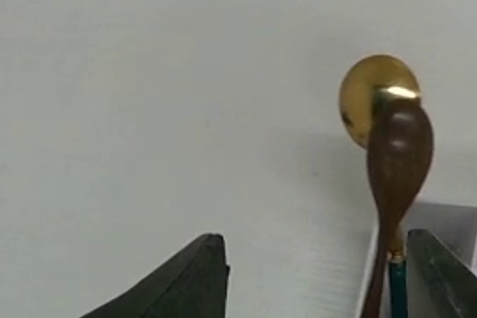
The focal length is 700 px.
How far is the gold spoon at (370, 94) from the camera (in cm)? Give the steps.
True size ~ 4.0 cm
Edge pixels: (344, 119), (405, 64)
Size in the image = sqrt((405 - 344)**2 + (119 - 64)**2) = 82 px
Distance = focal length * true size / size in the image = 700 * 4.0 / 82 = 34.1 cm
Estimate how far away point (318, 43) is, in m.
0.459
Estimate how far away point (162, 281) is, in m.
0.113
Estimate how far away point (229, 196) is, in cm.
42.4
